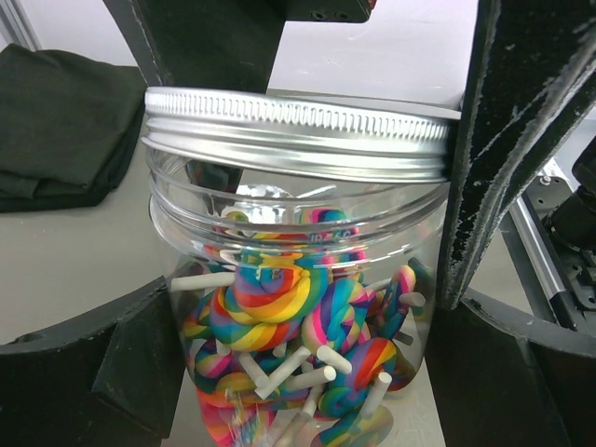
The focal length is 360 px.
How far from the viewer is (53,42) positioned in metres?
0.564

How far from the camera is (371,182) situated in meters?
0.065

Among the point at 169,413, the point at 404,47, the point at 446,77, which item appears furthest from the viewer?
the point at 446,77

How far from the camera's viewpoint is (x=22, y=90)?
17.85 inches

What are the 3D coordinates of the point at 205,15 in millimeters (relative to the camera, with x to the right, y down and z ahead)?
(-31, -66, 114)

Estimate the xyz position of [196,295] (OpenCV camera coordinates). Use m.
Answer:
(-0.028, 0.019, 0.095)

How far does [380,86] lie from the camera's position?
2.067 feet

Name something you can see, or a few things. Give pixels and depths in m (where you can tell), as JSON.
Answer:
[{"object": "clear jar", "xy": [298, 213]}, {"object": "candies", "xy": [279, 298], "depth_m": 0.086}]

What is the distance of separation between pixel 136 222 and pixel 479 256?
1.293 ft

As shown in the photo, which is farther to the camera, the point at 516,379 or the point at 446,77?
the point at 446,77

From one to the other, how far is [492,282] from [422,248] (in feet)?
1.188

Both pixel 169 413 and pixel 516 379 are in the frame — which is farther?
pixel 169 413

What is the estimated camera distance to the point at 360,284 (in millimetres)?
90

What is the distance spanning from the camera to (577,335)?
2.90 inches

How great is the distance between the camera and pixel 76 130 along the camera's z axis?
1.399ft

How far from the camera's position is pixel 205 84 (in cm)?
12.0

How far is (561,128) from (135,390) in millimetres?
110
